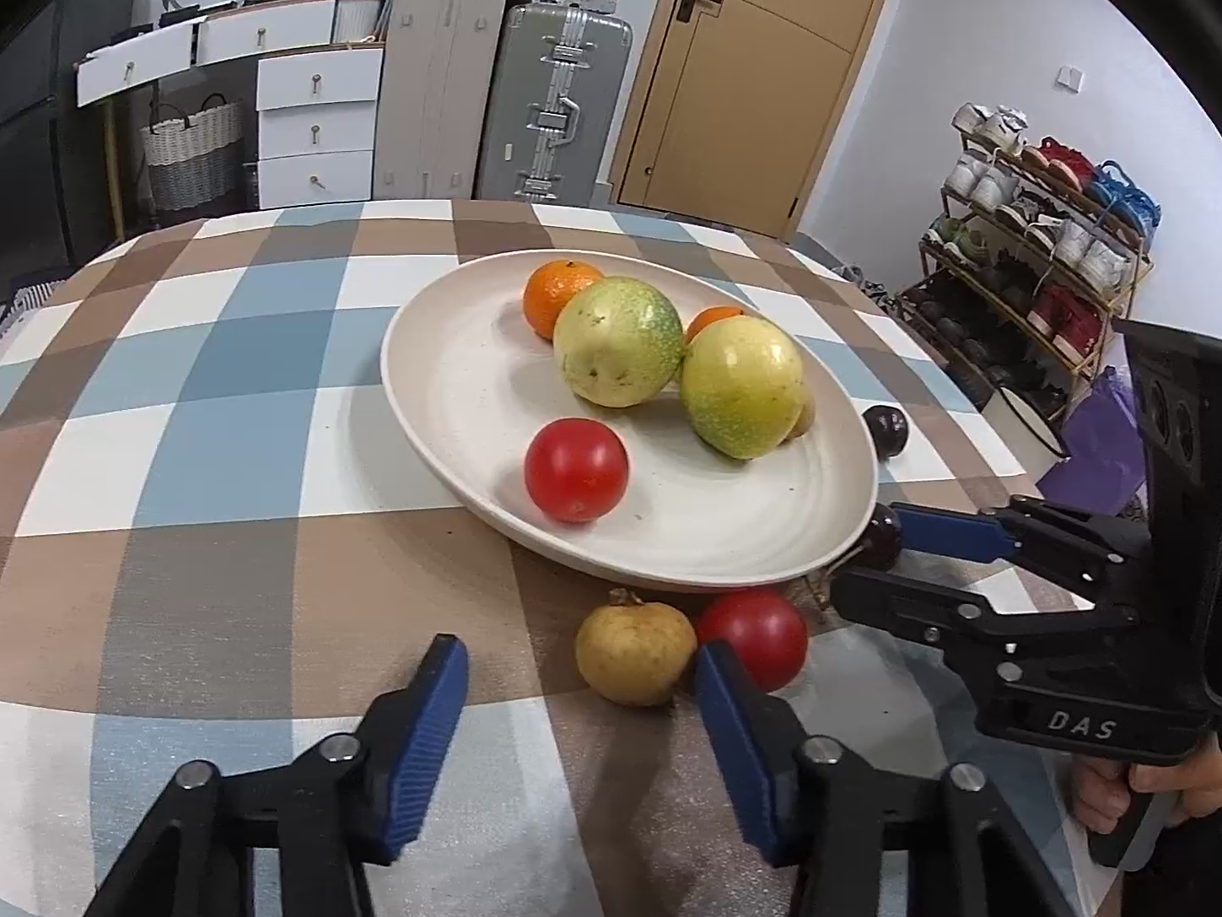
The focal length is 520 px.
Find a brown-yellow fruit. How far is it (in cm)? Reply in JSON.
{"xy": [634, 654], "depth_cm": 12.1}
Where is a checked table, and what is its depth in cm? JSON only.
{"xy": [172, 423], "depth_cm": 15.9}
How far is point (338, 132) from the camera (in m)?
1.033
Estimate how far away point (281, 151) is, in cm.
102.5
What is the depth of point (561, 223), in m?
0.357
